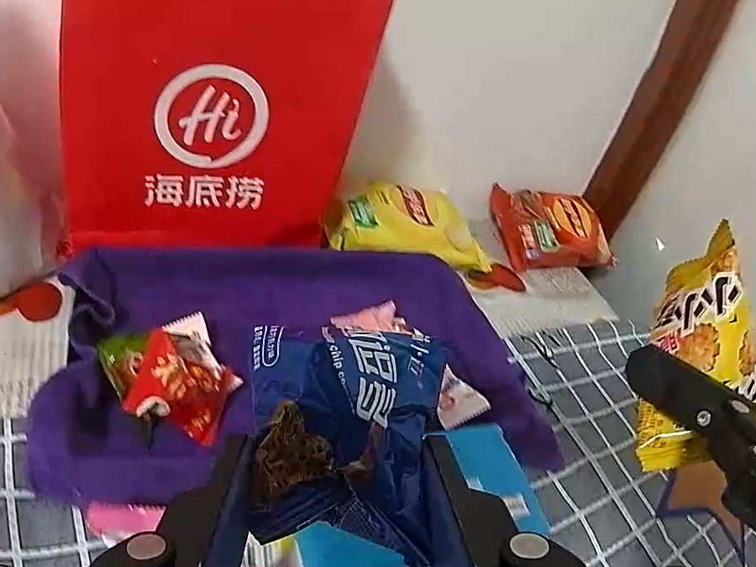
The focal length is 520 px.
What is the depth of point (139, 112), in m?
0.33
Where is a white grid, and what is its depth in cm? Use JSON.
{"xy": [561, 380], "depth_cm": 45.4}
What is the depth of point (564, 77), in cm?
54.0
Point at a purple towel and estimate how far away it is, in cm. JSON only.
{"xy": [85, 455], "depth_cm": 26.3}
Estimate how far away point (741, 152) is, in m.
0.48
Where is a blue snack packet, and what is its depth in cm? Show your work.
Pixel: (365, 391)
Opposite edges: (337, 526), (350, 331)
Span in pixels = √((350 − 337)² + (526 − 331)²) = 195 px
Physical span ≈ 4.5 cm
Distance from the camera = focal length × physical span / span in pixels = 520 × 4.5 / 195 = 12.0 cm
